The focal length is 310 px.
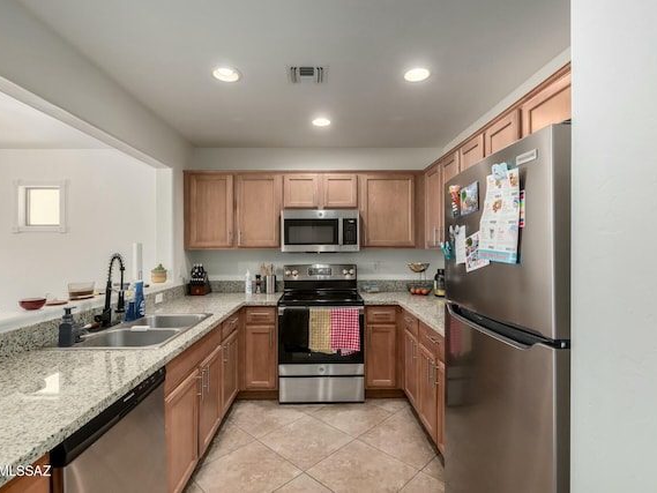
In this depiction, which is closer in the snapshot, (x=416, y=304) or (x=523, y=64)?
(x=523, y=64)

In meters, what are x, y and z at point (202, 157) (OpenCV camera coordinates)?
(-1.43, -1.01, 3.54)

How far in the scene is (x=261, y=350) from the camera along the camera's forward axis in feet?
9.55

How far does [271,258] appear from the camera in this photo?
3.59 meters

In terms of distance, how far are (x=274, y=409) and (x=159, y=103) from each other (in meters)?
2.70

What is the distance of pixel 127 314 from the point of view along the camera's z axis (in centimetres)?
212

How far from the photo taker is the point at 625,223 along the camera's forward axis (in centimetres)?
70

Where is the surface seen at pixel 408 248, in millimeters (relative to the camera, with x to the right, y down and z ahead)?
(873, 26, 3490)

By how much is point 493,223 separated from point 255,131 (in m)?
2.46

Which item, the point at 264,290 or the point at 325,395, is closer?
the point at 325,395

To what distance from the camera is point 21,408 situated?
3.19ft

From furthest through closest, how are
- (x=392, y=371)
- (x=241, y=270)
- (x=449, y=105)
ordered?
1. (x=241, y=270)
2. (x=392, y=371)
3. (x=449, y=105)

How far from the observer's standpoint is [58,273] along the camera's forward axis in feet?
11.9

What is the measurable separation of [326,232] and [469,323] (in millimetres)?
2038

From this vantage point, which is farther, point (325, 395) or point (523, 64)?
point (325, 395)

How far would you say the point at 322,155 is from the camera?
3.58 m

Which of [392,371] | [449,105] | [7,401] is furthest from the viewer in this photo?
[392,371]

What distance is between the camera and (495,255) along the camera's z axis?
3.85ft

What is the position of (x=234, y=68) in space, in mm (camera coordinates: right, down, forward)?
(-584, -1107, 1946)

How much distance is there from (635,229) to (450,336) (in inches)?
40.5

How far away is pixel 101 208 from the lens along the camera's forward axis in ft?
11.8

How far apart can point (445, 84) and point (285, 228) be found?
1.86 m

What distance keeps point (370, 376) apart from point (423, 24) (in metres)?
2.69
